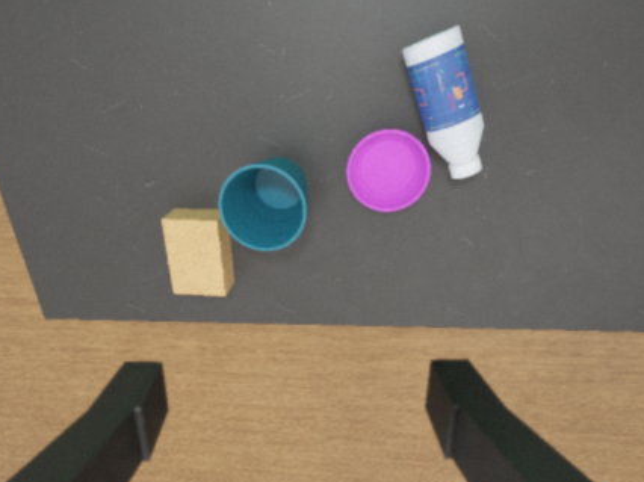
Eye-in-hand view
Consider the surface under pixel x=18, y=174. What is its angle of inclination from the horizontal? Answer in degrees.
0°
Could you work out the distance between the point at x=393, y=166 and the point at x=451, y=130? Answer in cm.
8.2 centimeters
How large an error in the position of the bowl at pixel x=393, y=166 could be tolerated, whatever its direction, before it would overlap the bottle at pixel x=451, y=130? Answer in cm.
0.7 centimeters
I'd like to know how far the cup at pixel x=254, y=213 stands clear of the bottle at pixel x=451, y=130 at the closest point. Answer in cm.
13.3 centimeters
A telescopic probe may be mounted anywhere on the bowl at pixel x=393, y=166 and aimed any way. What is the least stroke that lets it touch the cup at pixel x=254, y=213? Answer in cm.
4.6 centimeters
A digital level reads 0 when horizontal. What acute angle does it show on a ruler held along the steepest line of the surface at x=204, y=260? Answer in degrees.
0°
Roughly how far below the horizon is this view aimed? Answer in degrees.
67°
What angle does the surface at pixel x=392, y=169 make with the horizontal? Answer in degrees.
0°
